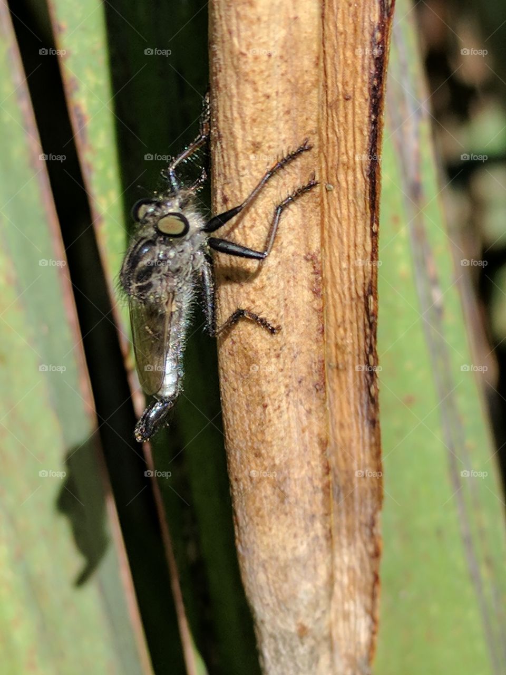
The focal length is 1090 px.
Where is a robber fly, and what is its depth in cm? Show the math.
Location: (178, 275)
Edge pixels: (135, 437), (208, 100)
Size in the image = √((208 − 135)² + (437 − 100)²) = 345 px
Real size ≈ 2.2 cm
Distance = focal length × real size ÷ size in the image = 1090 × 2.2 ÷ 345 = 7.0 cm
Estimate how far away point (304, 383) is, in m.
0.060
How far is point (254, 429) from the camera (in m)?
0.060
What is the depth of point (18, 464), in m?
0.066
